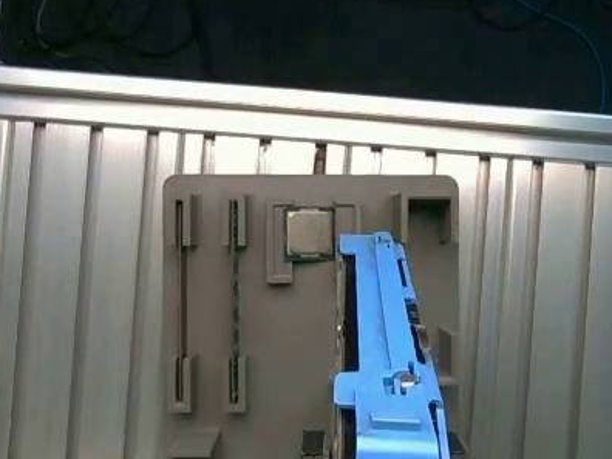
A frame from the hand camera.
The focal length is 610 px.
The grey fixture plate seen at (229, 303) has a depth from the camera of 16.8 inches.
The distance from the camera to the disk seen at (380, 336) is 6.0 inches.
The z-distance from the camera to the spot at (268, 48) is 49.8 inches.
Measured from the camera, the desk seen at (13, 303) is 17.4 inches away.
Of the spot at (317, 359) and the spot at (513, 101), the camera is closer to the spot at (317, 359).
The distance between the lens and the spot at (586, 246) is 17.1 inches.
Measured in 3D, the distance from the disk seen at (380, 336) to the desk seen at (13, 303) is 14.5 inches.
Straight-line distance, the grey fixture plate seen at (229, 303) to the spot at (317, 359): 2.9 inches.
